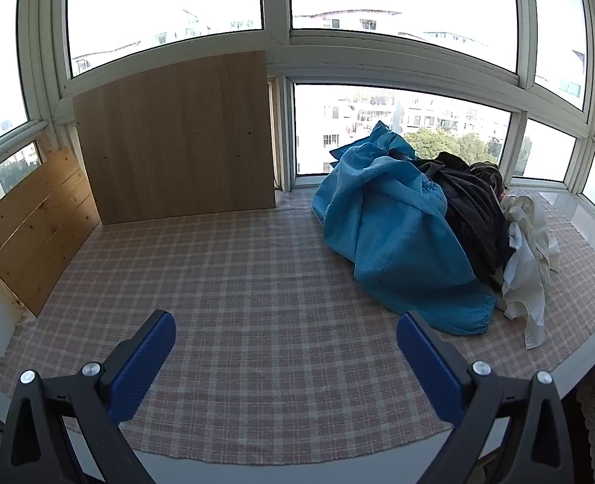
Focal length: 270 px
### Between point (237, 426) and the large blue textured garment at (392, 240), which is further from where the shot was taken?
The large blue textured garment at (392, 240).

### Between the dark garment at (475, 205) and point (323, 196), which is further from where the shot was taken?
Point (323, 196).

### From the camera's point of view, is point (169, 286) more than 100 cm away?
No.

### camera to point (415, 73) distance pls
Approx. 55.4 cm.

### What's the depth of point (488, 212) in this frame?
Approx. 43.9 cm.

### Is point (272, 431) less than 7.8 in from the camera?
No.

